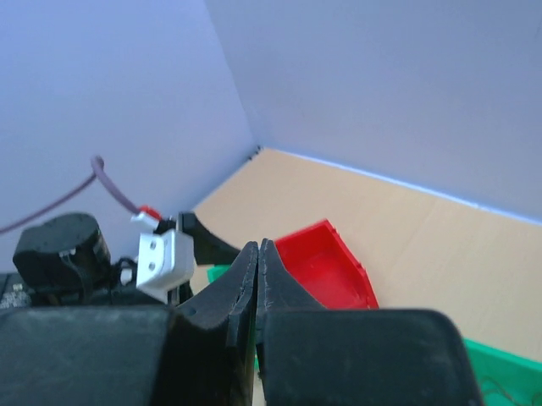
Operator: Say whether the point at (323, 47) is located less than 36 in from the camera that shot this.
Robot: Yes.
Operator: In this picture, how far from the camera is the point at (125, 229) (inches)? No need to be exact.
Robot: 31 in.
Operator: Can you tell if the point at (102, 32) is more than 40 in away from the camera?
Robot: No.
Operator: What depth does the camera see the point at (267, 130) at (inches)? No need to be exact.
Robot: 38 in.
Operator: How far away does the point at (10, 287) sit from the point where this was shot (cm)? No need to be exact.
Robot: 33 cm.
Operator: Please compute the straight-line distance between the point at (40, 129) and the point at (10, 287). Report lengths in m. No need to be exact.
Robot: 0.38 m.
